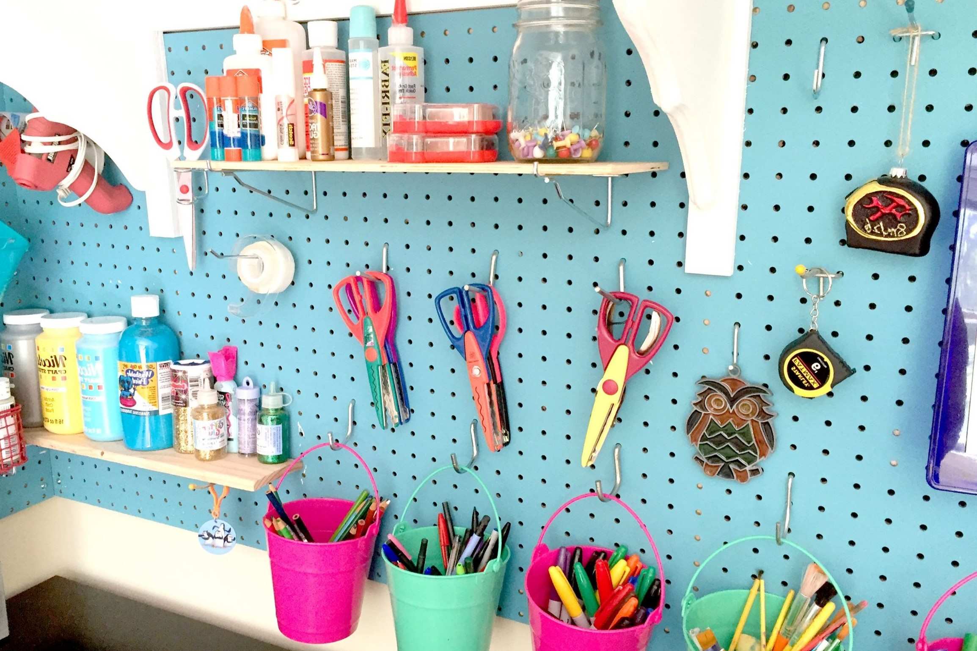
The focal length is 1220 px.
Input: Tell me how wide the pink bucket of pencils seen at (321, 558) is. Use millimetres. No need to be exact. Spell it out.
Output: Ninety-eight millimetres
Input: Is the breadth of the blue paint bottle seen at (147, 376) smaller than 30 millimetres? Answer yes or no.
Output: No
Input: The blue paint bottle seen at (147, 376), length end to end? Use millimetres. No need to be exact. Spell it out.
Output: One hundred sixty-three millimetres
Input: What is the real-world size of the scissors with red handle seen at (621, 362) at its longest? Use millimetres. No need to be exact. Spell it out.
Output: One hundred fifty-three millimetres
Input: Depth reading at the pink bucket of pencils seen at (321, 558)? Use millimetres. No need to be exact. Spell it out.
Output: One thousand one hundred sixty millimetres
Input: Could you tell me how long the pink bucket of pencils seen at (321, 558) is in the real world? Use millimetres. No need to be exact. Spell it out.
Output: One hundred ninety-six millimetres
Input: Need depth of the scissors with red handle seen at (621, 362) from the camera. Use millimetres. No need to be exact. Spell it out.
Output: One thousand sixty-seven millimetres
